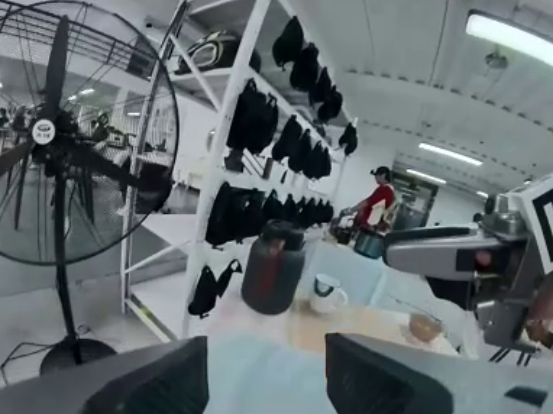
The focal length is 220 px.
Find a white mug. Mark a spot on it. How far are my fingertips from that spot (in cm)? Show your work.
Where the fingertips would meet: pixel (284, 329), depth ≈ 11.0 cm
White mug: pixel (329, 298), depth ≈ 56.4 cm
Forward = object depth − fingertip depth = 56.4 − 11.0 = 45.4 cm
Right of the fingertips ≈ 15.3 cm
Down from the fingertips ≈ 13.5 cm
Distance = √(forward² + right² + down²) = √(45.4² + 15.3² + 13.5²) = 49.8 cm
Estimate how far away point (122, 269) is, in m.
1.203
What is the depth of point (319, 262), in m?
1.877
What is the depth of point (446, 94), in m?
2.256
